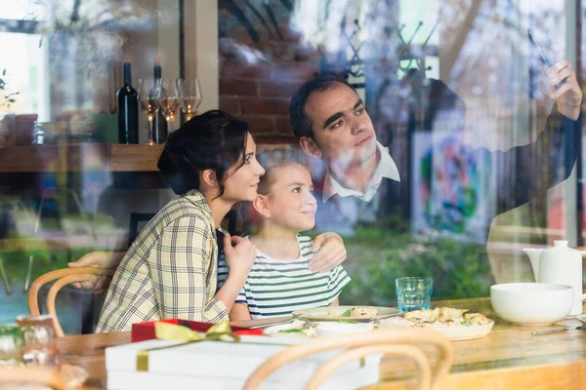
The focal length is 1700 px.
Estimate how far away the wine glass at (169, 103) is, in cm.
574.0
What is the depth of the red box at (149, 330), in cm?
400.3
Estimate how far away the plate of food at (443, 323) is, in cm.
433.6
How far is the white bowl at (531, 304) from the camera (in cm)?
445.6
